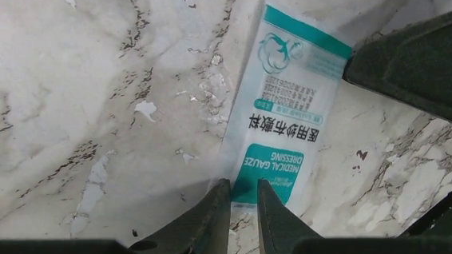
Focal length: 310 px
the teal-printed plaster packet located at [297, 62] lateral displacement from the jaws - right: 1.0 inches
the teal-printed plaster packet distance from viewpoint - 6.0 inches
